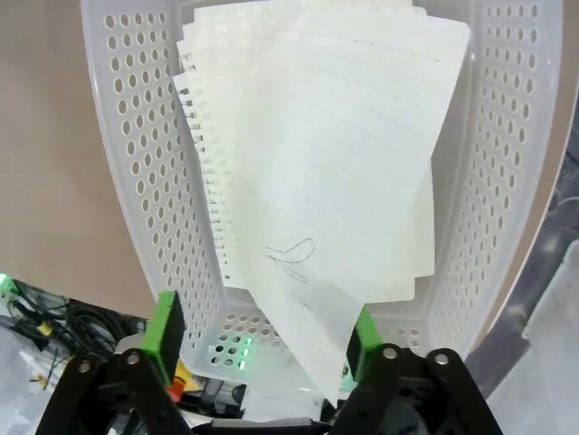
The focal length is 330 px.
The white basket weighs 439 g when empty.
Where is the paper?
The paper is in the white basket.

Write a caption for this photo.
A robot gripper reaches over loose sheets of paper in a white plastic basket full of small holes.

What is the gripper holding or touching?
The gripper's jaws are at the bottom edge around the lower end of a sheet of paper, but it isn't clear whether they are gripping it.

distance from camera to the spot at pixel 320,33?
Depth: 16.6 cm.

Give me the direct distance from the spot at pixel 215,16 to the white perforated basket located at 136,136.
About 8.8 cm.

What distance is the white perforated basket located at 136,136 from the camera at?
The depth is 16.5 cm.

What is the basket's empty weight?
439 g

